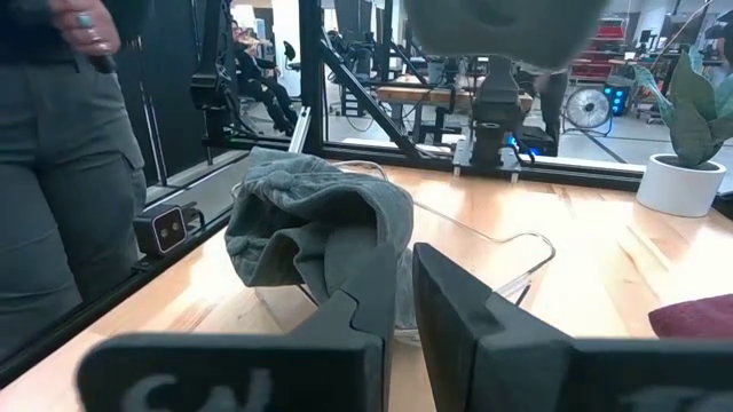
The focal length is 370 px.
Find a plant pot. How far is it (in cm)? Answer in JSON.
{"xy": [678, 189], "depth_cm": 59.7}
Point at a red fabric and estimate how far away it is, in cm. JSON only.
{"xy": [699, 318], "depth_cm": 35.1}
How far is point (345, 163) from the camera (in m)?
0.817
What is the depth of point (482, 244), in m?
0.510
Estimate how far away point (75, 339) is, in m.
0.316
